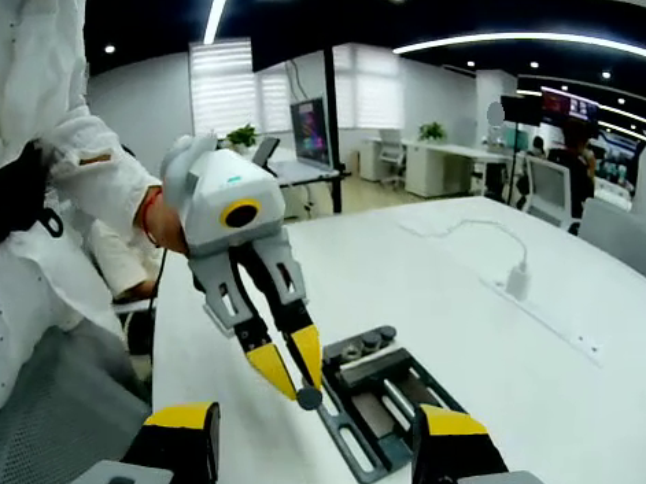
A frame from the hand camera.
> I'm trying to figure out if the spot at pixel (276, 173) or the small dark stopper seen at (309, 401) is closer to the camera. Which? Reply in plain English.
The small dark stopper seen at (309, 401), by the look of it.
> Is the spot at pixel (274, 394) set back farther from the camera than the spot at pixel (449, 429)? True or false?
True
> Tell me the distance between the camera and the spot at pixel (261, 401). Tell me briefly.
Roughly 28.0 centimeters.
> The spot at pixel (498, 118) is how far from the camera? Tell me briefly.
Depth: 358.0 centimeters.
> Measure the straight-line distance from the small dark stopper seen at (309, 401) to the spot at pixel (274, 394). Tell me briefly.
It's about 13.3 centimeters.
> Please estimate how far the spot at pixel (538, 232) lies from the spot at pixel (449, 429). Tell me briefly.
~93.9 centimeters
